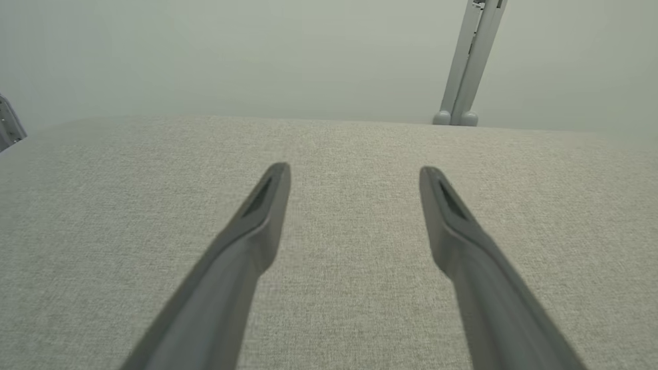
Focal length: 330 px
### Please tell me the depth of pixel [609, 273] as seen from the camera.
The camera is 22.5 cm from pixel [609, 273].

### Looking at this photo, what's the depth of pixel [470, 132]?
Around 39.4 cm.

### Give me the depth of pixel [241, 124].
Its depth is about 37.6 cm.

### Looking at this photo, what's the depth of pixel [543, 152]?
I'd estimate 35.6 cm.

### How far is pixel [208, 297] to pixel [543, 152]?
Estimated: 40.1 cm.

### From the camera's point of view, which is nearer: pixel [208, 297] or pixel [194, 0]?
Pixel [208, 297] is closer.

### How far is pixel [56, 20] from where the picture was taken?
I'd estimate 56.4 cm.

